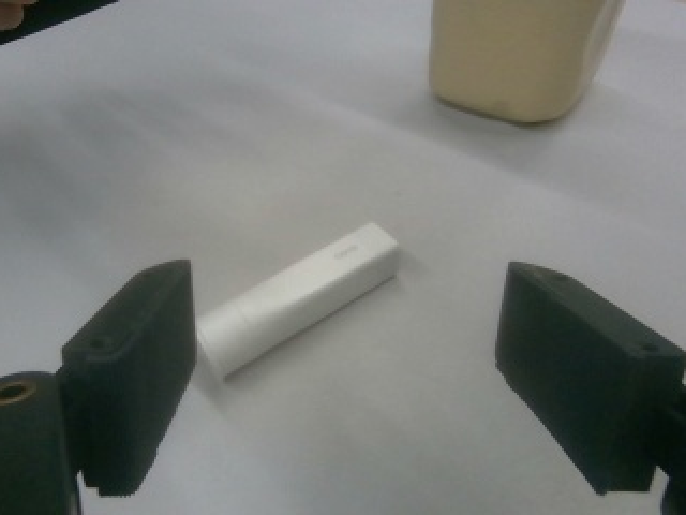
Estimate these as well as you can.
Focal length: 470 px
Q1. Guess how far the spot at 138,342 is from the lens. Report lengths in m. Reply in plain English.
A1. Around 0.068 m.

Q2. How far from the camera would you say the spot at 125,146 is? Report lengths in m. Reply in plain English.
A2. Approximately 0.286 m.

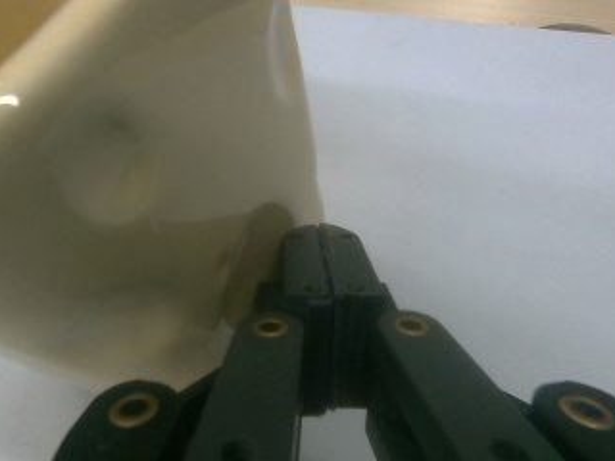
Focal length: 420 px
Q3. Guess how far the spot at 579,118 is from the lens. Report lengths in m. Reply in plain English.
A3. Around 0.172 m.

Q4. How far from the camera would you say the spot at 371,129 is? Report lengths in m. Reply in plain English.
A4. Approximately 0.182 m.

